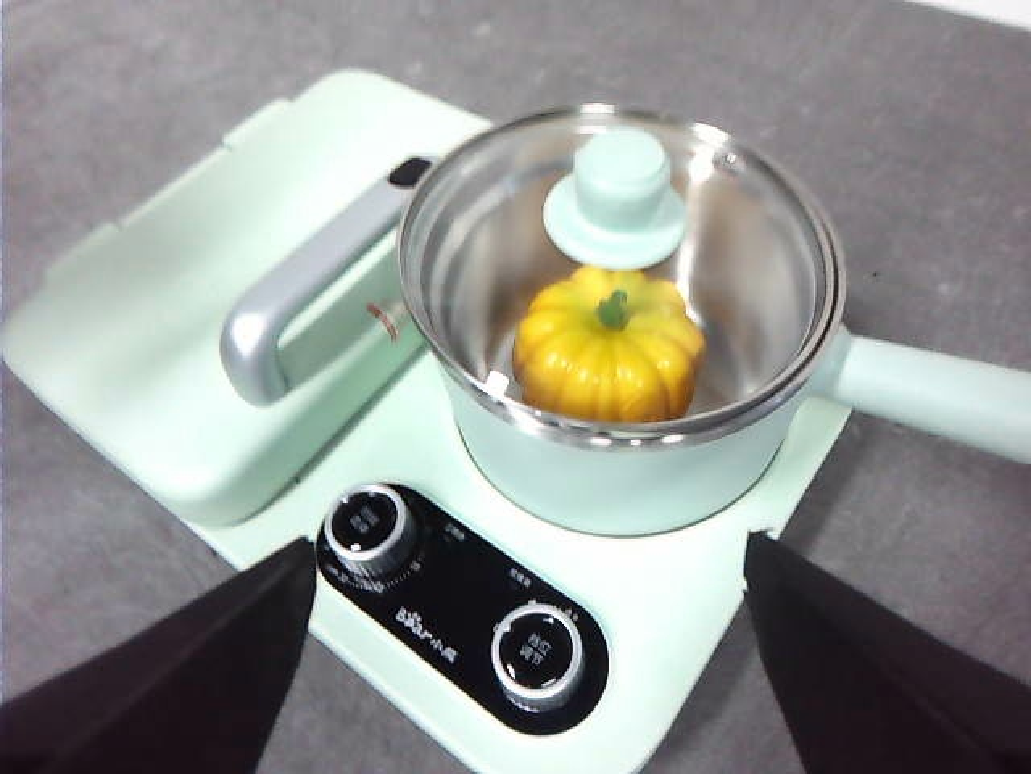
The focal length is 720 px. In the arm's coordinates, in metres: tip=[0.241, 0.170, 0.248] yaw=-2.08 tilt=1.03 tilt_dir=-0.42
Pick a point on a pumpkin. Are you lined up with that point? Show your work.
Pumpkin: pixel (611, 345)
Spot straight below the gripper: (587, 760)
Gap right in the image ≈ 0.018 m
Gap up in the image ≈ 0.138 m
Image right, in the arm's axes = (cos(yaw), sin(yaw)) = (cos(-2.08), sin(-2.08)) = (-0.487, -0.873)
Image up, in the arm's axes = (-sin(yaw), cos(yaw)) = (0.873, -0.487)
Move = gap right * image right + gap up * image up = 0.018 * (-0.487, -0.873) + 0.138 * (0.873, -0.487) = (0.112, -0.083) m
Goal = tip + move = (0.241, 0.170) + (0.112, -0.083) = (0.353, 0.087) m
Distance to move = sqrt(0.112^2 + (-0.083)^2) = 0.139 m
Lined up (within 0.02 m)? 0.139 >= 0.02, so no
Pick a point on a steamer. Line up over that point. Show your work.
Steamer: pixel (645, 453)
Spot straight below the gripper: (587, 760)
Gap right in the image ≈ 0.025 m
Gap up in the image ≈ 0.074 m
Image right, in the arm's axes = (cos(yaw), sin(yaw)) = (cos(-2.08), sin(-2.08)) = (-0.487, -0.873)
Image up, in the arm's axes = (-sin(yaw), cos(yaw)) = (0.873, -0.487)
Move = gap right * image right + gap up * image up = 0.025 * (-0.487, -0.873) + 0.074 * (0.873, -0.487) = (0.052, -0.058) m
Goal = tip + move = (0.241, 0.170) + (0.052, -0.058) = (0.293, 0.112) m
Distance to move = sqrt(0.052^2 + (-0.058)^2) = 0.078 m
Already lined up (within 0.02 m)? 0.078 >= 0.02, so no
